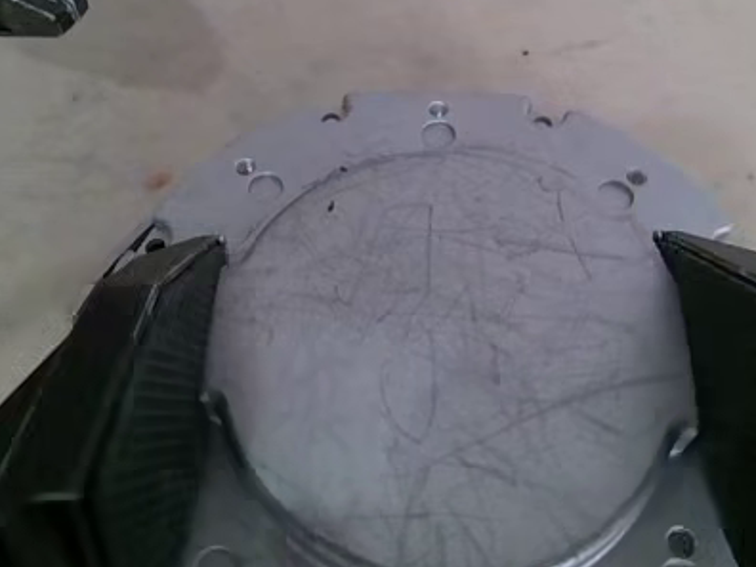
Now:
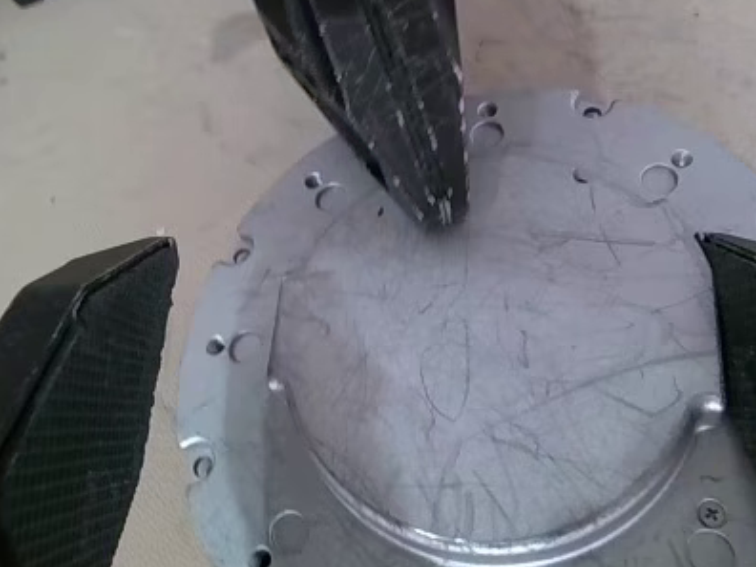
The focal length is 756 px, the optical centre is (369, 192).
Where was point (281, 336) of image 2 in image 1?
moved
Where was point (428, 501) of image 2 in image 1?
moved
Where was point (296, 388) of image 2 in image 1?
moved
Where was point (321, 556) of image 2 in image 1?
moved
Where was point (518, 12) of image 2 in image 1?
hidden
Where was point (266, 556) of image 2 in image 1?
on the gripper
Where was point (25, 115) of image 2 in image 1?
out of view
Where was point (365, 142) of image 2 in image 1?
moved
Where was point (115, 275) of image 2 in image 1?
on the gripper
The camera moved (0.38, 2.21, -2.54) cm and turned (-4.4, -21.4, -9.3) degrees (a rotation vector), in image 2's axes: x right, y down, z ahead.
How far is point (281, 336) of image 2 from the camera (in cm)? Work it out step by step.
Same point in image 1: it moved, so can't triangulate
Depth ≈ 10.8 cm
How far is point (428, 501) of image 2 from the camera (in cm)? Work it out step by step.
Same point in image 1: it moved, so can't triangulate
Depth ≈ 9.3 cm
